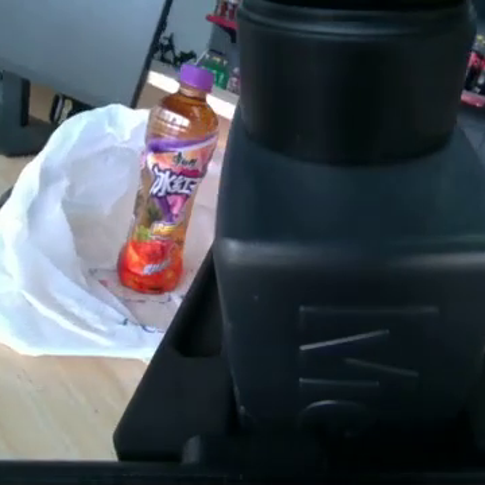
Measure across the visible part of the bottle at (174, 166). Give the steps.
Actual span ≈ 21.5 cm
Opposite edges: (148, 292), (196, 66)
Apparent span = √((196 − 148)² + (292 − 66)²) = 231 px
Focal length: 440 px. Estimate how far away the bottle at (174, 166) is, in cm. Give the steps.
Distance = focal length × actual span ÷ apparent span = 440 × 21.5 ÷ 231 = 41.0 cm
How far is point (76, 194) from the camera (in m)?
0.43
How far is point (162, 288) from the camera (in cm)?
43.6
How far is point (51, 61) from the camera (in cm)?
67.1
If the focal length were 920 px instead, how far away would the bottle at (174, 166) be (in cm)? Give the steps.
Distance = focal length × actual span ÷ apparent span = 920 × 21.5 ÷ 231 = 85.6 cm
